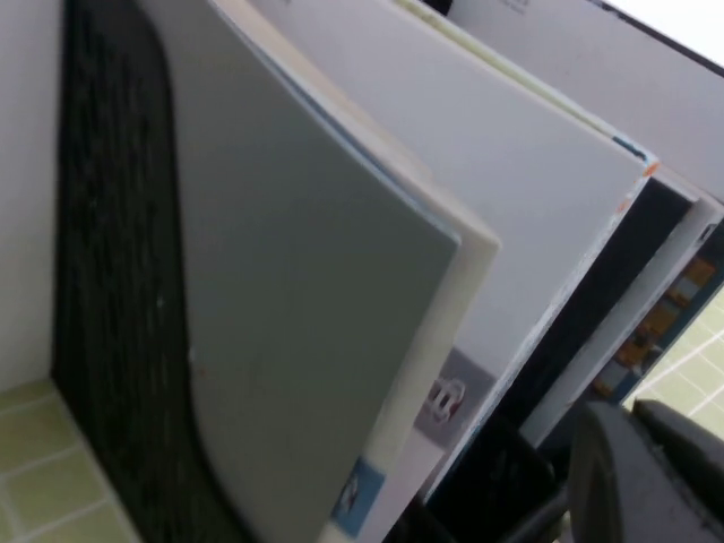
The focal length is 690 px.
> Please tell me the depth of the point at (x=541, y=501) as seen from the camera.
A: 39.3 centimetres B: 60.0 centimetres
A
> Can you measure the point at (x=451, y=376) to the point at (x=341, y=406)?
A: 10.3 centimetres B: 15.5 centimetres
A
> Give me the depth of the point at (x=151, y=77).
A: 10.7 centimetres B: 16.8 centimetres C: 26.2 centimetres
C
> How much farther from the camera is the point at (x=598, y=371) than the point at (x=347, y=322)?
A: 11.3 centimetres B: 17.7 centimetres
B
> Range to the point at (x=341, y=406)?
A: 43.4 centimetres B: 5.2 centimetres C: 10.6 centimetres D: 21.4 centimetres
D
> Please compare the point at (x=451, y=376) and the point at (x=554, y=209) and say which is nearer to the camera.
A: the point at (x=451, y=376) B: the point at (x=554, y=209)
B
